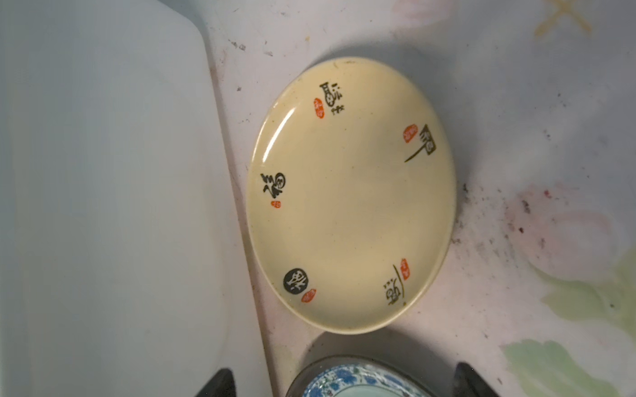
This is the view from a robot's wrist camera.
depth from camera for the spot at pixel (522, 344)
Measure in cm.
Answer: Approximately 13.3cm.
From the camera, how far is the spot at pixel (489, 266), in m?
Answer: Approximately 0.142m.
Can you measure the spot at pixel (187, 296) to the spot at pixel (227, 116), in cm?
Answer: Approximately 14.8cm.
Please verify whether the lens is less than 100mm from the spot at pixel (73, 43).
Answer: No.
